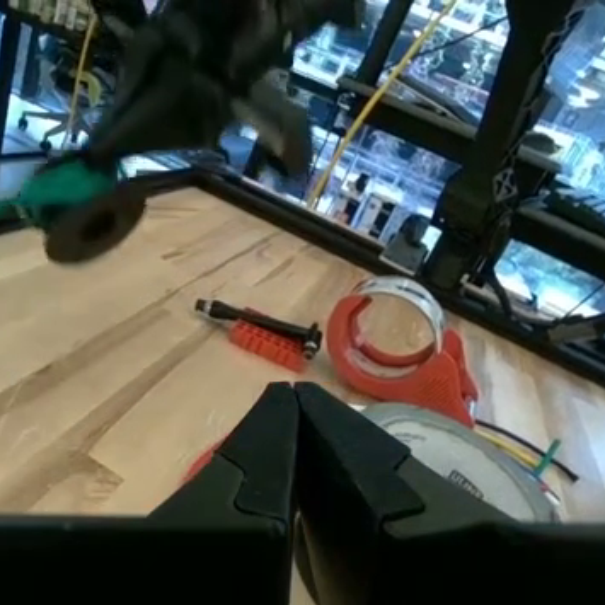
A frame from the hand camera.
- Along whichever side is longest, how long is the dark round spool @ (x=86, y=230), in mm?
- Approx. 63 mm.
